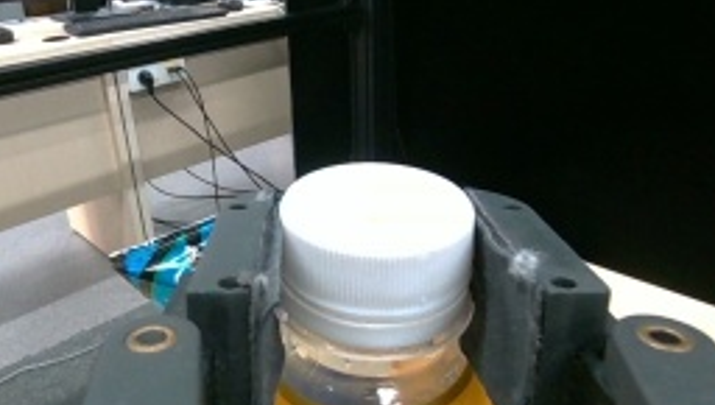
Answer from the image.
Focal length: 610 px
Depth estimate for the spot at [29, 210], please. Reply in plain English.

The depth at the spot at [29, 210] is 1.49 m.

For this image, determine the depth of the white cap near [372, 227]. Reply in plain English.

The distance between the lens and the white cap near [372, 227] is 0.08 m.

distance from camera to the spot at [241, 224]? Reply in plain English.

From the lens, the spot at [241, 224] is about 0.09 m away.

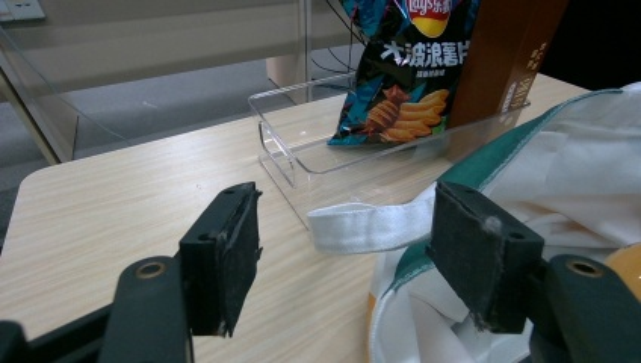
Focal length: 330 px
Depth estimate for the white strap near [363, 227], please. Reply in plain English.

The depth at the white strap near [363, 227] is 0.18 m.

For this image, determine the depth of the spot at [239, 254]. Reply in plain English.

The distance between the lens and the spot at [239, 254] is 0.08 m.

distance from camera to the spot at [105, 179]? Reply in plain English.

From the lens, the spot at [105, 179] is about 0.36 m away.

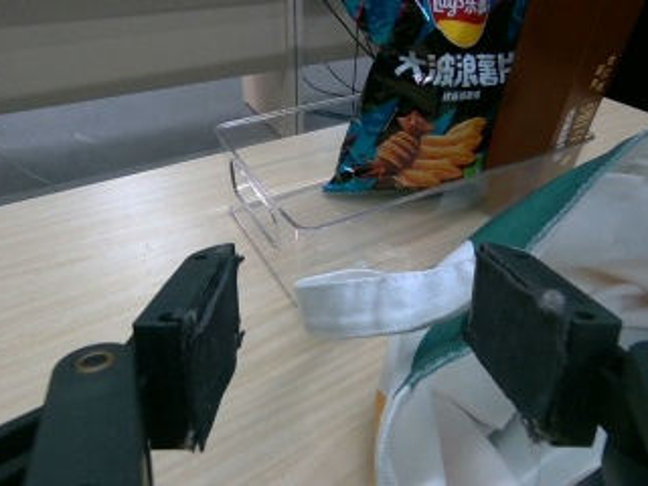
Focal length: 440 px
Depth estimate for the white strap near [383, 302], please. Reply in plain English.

The depth at the white strap near [383, 302] is 0.17 m.

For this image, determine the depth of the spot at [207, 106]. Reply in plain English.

The distance between the lens and the spot at [207, 106] is 2.20 m.

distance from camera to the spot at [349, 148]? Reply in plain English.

From the lens, the spot at [349, 148] is about 0.37 m away.

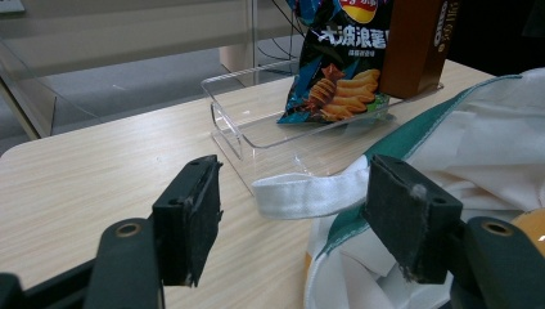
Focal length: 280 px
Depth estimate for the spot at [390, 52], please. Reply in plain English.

The depth at the spot at [390, 52] is 0.32 m.

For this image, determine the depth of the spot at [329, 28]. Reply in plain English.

The distance between the lens and the spot at [329, 28] is 0.30 m.

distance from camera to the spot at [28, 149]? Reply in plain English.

From the lens, the spot at [28, 149] is about 0.36 m away.

